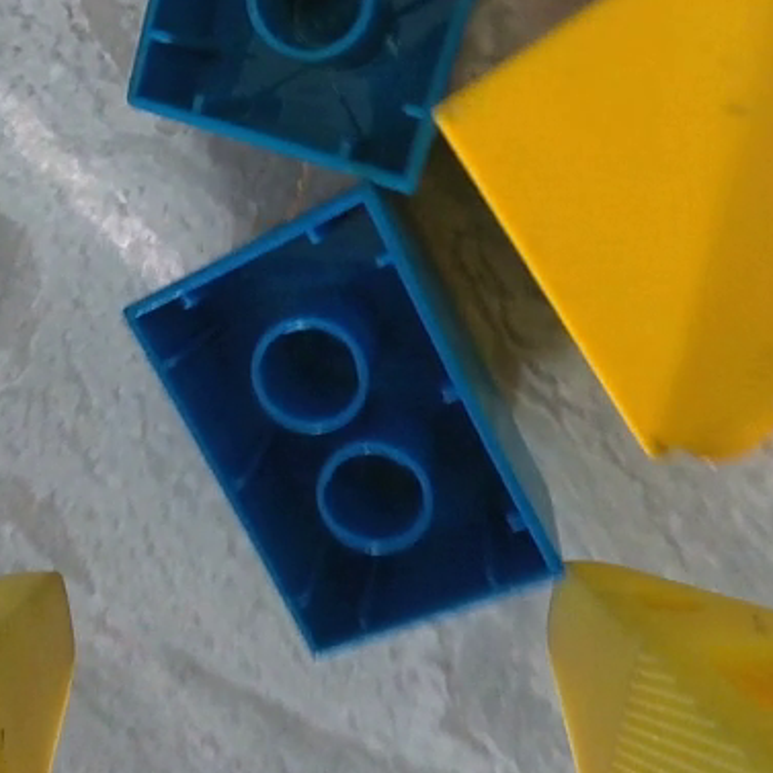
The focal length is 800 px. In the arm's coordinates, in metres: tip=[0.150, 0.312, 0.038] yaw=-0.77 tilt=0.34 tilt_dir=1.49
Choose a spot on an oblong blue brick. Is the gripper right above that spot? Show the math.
Oblong blue brick: at (343, 425)
Spot straight below the gripper: (317, 589)
Error right in the picture ≈ 0.002 m
Error up in the picture ≈ 0.020 m
Picture right, in the arm's axes = (cos(yaw), sin(yaw)) = (cos(-0.77), sin(-0.77)) = (0.718, -0.696)
Picture up, in the arm's axes = (-sin(yaw), cos(yaw)) = (0.696, 0.718)
Move = error right × picture right + error up × picture up = 0.002 × (0.718, -0.696) + 0.020 × (0.696, 0.718) = (0.015, 0.013) m
New position = tip + move = (0.150, 0.312) + (0.015, 0.013) = (0.165, 0.325) m
Distance to move = √(0.015² + 0.013²) = 0.01985 m
Lined up (within 0.02 m)? 0.01985 < 0.02, so yes
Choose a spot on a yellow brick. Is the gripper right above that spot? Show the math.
Yellow brick: at (689, 240)
Spot straight below the gripper: (317, 589)
Error right in the picture ≈ 0.036 m
Error up in the picture ≈ 0.043 m
Picture right, in the arm's axes = (cos(yaw), sin(yaw)) = (cos(-0.77), sin(-0.77)) = (0.718, -0.696)
Picture up, in the arm's axes = (-sin(yaw), cos(yaw)) = (0.696, 0.718)
Move = error right × picture right + error up × picture up = 0.036 × (0.718, -0.696) + 0.043 × (0.696, 0.718) = (0.056, 0.006) m
New position = tip + move = (0.150, 0.312) + (0.056, 0.006) = (0.206, 0.318) m
Distance to move = √(0.056² + 0.006²) = 0.056 m
Lined up (within 0.02 m)? 0.056 ≥ 0.02, so no
